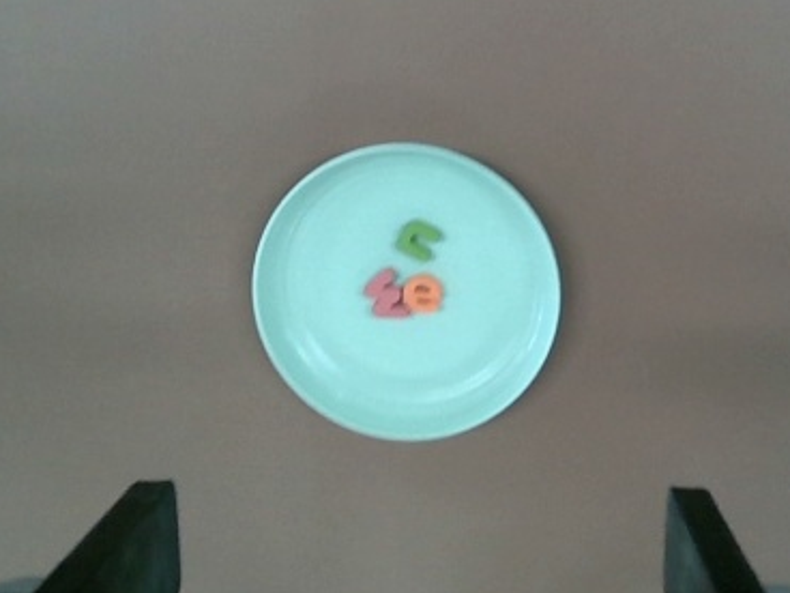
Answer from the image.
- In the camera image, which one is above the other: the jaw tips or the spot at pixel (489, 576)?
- The jaw tips.
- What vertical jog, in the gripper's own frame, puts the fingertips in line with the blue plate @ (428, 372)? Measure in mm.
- 101 mm down.
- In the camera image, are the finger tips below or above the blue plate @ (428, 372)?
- Below.
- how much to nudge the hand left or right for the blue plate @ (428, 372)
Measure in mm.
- 23 mm to the left.
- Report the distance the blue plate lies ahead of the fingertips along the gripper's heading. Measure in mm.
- Around 393 mm.
